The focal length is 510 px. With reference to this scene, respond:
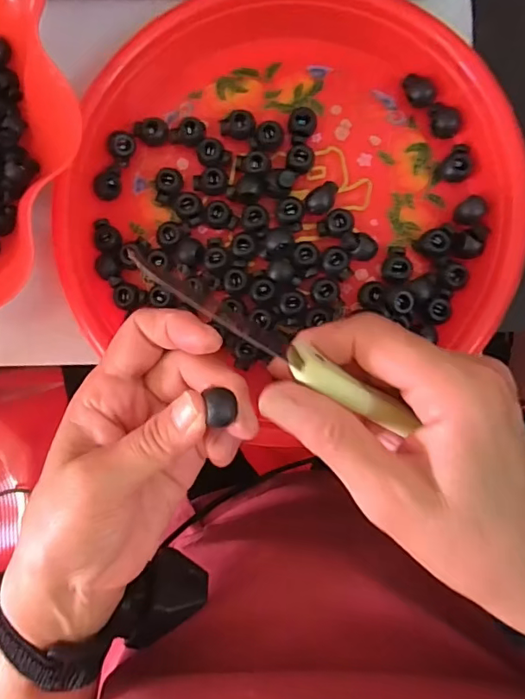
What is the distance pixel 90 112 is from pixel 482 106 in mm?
205

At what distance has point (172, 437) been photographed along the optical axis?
7.83 inches

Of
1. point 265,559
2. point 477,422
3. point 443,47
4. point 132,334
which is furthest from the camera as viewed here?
point 265,559

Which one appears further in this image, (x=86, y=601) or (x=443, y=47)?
(x=443, y=47)

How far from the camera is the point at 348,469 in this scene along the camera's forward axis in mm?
189

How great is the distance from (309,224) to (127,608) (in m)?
0.23

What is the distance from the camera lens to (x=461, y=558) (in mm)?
185

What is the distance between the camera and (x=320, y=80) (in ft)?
0.96

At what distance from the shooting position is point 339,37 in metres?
0.29

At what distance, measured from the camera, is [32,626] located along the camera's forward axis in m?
0.23

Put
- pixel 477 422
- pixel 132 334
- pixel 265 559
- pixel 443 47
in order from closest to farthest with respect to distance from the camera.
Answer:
pixel 477 422
pixel 132 334
pixel 443 47
pixel 265 559

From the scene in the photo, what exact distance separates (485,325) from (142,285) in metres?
0.18

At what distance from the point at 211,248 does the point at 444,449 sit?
0.523 ft

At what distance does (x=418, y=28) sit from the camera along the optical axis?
27.5 centimetres

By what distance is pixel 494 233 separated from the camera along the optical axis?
0.28 metres

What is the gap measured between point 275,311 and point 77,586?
16.7cm

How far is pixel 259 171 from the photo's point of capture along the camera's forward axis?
0.932ft

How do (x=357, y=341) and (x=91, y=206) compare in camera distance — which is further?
(x=91, y=206)

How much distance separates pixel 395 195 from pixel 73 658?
290 mm

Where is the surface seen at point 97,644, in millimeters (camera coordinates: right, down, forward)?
(-83, 147, 248)

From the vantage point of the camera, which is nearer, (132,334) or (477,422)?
(477,422)

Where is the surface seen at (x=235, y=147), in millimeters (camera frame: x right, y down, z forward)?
(-17, -114, 287)

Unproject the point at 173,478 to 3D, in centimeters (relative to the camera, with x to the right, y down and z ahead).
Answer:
(-4.4, 6.2, 24.0)
